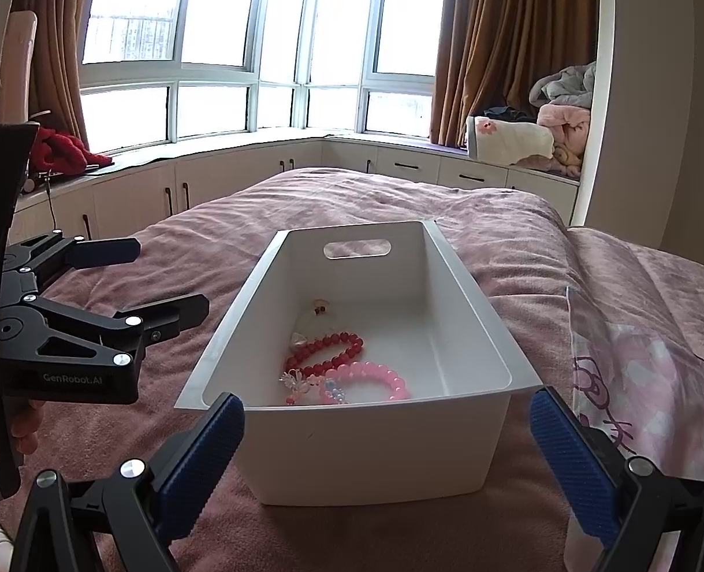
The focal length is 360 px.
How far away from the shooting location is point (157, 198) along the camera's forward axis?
112.1 cm

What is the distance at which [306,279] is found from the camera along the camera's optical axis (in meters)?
0.440

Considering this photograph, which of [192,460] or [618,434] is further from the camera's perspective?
[618,434]

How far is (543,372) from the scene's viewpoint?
0.264m

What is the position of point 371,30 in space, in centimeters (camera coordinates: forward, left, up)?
(210.1, -8.7, 186.3)

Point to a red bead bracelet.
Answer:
(326, 353)

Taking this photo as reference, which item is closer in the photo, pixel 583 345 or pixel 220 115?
pixel 583 345

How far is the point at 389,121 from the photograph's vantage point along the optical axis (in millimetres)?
2412

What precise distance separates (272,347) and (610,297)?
477mm

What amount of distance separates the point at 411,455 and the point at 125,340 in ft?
0.497

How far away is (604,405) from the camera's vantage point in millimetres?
232

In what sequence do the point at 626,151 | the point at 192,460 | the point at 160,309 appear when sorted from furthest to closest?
the point at 626,151 → the point at 160,309 → the point at 192,460

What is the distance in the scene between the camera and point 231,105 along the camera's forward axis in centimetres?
206.6

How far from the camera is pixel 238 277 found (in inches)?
18.97

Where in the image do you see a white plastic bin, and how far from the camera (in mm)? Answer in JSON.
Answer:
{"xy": [463, 304], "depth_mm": 244}

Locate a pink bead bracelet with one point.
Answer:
[380, 377]

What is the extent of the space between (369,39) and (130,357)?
272.4 centimetres

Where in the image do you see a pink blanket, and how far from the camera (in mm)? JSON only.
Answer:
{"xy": [377, 552], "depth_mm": 164}

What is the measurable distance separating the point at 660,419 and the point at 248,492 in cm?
33.9

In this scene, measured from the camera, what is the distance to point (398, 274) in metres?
0.433

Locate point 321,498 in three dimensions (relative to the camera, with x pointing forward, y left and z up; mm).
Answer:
(193, 22, -132)
